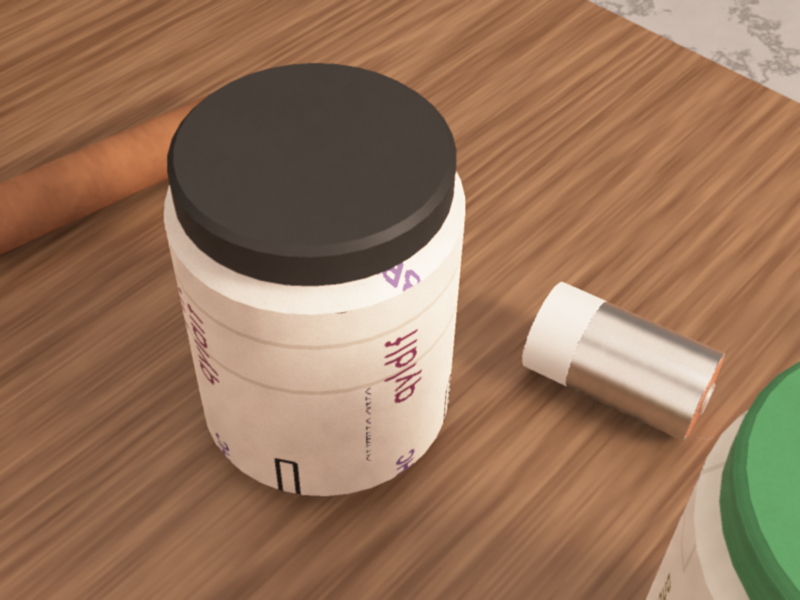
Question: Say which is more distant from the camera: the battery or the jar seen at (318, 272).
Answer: The battery.

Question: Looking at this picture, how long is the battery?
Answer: Approximately 6.3 cm.

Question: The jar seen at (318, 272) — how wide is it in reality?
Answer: Approximately 8.0 cm.

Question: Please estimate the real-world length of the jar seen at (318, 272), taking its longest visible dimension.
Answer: Approximately 13.5 cm.

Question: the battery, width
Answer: Approximately 3.2 cm.

